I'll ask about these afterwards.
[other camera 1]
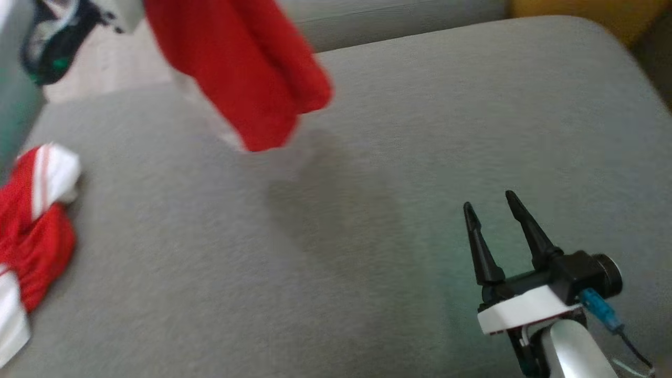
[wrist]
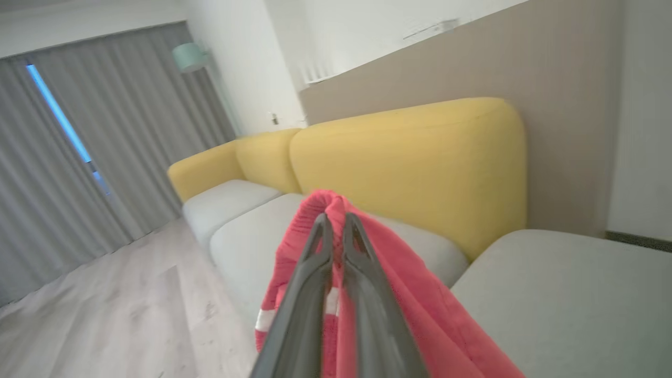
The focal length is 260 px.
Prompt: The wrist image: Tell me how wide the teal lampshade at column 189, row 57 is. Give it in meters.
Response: Roughly 0.31 meters

